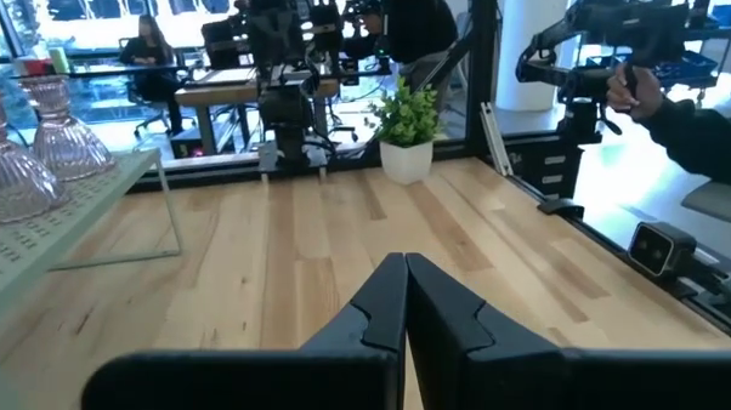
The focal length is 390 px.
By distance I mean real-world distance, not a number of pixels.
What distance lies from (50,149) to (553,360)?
0.465 metres

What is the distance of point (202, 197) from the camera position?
69.3 centimetres

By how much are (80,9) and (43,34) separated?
431 mm

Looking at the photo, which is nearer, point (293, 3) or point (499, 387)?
point (499, 387)

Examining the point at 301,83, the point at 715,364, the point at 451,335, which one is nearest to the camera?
the point at 715,364

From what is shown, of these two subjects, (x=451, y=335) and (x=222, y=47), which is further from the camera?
(x=222, y=47)

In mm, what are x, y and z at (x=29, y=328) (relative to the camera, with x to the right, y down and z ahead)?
(-339, 125, 397)

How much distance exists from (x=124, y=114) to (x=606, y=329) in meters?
4.474

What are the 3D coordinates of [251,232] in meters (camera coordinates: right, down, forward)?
(-0.162, 0.039, 0.564)

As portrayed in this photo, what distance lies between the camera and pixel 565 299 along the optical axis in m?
0.397

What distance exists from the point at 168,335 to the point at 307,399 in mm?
404

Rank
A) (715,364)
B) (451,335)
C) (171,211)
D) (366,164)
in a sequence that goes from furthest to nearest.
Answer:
(366,164)
(171,211)
(451,335)
(715,364)

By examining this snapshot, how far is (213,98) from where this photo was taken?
6.078 ft

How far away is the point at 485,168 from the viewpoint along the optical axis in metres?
0.759

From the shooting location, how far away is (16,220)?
0.986 ft

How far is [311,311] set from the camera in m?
0.402

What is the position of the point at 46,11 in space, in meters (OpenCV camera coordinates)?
(-2.787, -1.694, 3.451)

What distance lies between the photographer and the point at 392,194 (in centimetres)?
66.4

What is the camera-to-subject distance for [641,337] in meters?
0.343

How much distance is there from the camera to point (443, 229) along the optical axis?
0.544 m

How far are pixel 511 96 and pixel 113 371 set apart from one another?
4725 mm

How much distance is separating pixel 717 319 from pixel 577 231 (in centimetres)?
18.4

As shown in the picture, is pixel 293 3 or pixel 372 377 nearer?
pixel 372 377
